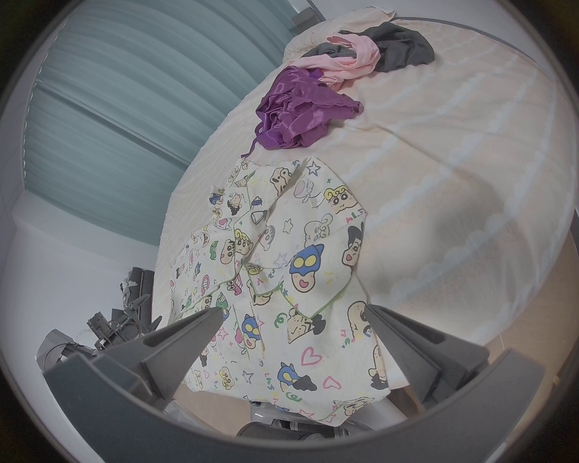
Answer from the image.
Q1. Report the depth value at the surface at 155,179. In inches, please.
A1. 51.7 in or so.

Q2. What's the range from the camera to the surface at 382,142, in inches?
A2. Its depth is about 6.9 in.

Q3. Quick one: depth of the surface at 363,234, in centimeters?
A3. It's roughly 16.3 cm from the lens.

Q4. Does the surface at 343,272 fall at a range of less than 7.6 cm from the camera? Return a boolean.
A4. False

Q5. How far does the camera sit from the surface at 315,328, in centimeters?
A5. 14.7 cm from the camera.

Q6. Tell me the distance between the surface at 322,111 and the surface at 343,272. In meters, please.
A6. Close to 0.244 m.

